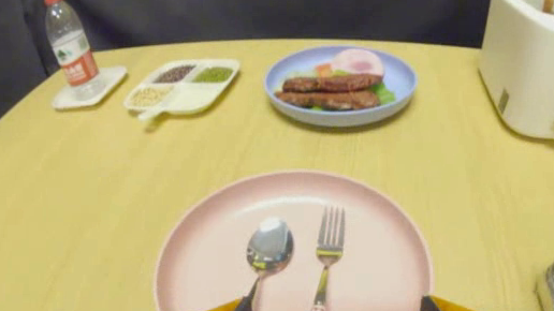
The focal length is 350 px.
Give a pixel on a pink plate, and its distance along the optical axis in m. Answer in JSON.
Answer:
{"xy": [208, 263], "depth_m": 0.256}

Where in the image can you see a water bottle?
(70, 48)

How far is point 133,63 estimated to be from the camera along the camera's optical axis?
0.637m

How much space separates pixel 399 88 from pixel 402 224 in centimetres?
26.1

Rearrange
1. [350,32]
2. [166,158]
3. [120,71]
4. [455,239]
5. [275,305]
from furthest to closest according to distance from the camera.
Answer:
1. [350,32]
2. [120,71]
3. [166,158]
4. [455,239]
5. [275,305]

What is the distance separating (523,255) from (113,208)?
1.267ft

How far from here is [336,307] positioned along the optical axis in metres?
0.215

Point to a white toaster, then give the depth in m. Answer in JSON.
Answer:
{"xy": [548, 61], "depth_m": 0.260}

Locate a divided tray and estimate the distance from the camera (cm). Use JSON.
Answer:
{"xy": [183, 85], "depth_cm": 49.2}

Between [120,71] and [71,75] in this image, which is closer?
[71,75]

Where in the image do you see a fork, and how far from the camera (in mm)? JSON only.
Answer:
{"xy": [318, 295], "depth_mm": 217}

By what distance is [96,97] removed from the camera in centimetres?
51.6

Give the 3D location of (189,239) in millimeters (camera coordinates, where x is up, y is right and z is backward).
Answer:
(-77, -73, -268)

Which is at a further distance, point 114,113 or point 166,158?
point 114,113

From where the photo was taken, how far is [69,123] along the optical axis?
48.4cm

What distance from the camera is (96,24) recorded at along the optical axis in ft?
2.514

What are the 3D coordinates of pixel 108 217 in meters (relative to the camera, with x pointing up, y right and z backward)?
(-0.069, -0.172, -0.313)

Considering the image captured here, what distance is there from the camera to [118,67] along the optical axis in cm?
59.4

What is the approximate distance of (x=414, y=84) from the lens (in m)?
0.405

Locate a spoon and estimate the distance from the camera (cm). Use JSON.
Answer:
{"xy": [270, 248], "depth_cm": 25.5}

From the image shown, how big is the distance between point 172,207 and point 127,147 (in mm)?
144

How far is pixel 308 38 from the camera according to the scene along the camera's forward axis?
0.713 m

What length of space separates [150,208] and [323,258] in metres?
0.177
